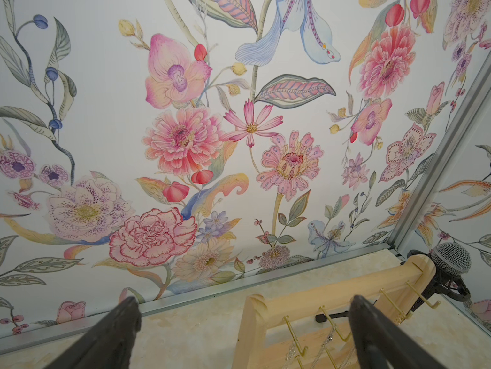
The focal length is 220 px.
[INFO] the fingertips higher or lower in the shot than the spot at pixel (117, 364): higher
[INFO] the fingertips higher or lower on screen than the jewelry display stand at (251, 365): higher
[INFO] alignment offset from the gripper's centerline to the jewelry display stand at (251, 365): 0.6 cm right; 13.9 cm down
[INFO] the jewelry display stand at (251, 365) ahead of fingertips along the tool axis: 4.5 cm
